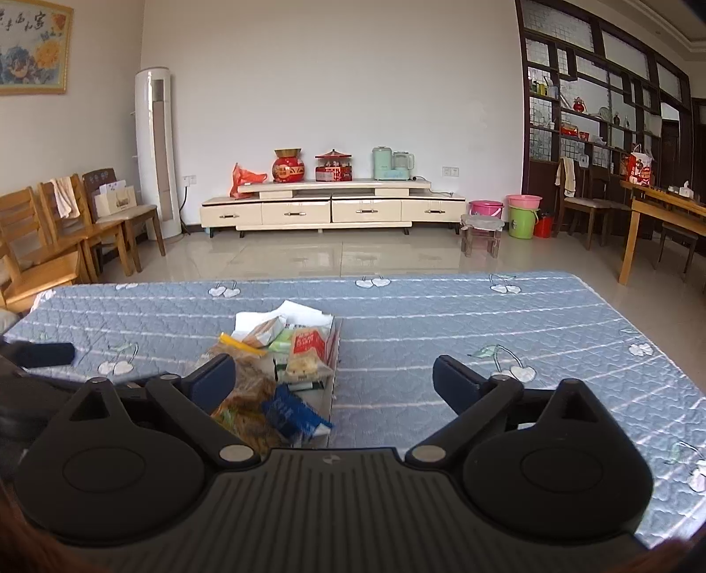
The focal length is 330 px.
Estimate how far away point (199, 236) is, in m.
2.73
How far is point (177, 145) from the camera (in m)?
2.47
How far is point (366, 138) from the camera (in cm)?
249.7
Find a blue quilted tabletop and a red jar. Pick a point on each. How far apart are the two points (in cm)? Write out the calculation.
Blue quilted tabletop: at (441, 317), depth ≈ 48.3 cm
Red jar: at (288, 165), depth ≈ 251.2 cm
Gap in the image plane ≈ 110.8 cm
Depth gap = 251.2 − 48.3 = 202.9 cm
Distance = √(gap in the image plane² + depth gap²) = √(110.8² + 202.9²) = 231.2 cm
